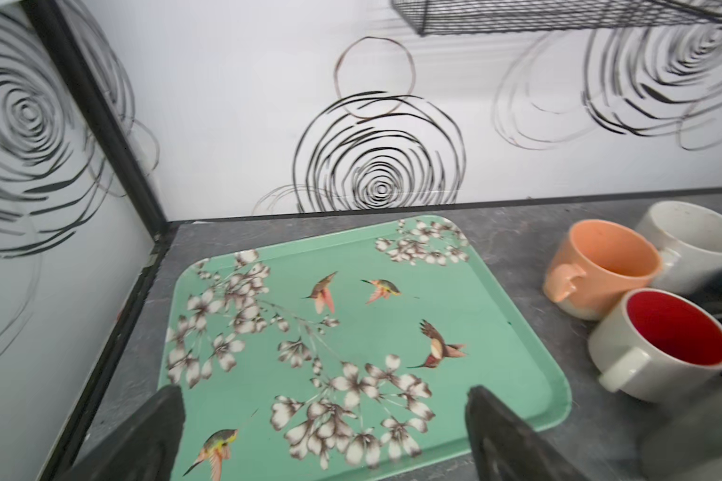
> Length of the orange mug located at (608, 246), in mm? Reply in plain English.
At its longest, the orange mug located at (608, 246) measures roughly 120 mm.
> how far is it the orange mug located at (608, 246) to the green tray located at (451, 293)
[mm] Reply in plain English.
A straight line from the orange mug located at (608, 246) to the green tray located at (451, 293) would be 200 mm long.
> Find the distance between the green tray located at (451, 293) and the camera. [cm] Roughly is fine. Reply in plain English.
Looking through the camera, the green tray located at (451, 293) is about 44 cm away.
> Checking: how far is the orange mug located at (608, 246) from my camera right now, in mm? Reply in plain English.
The range from the camera to the orange mug located at (608, 246) is 404 mm.
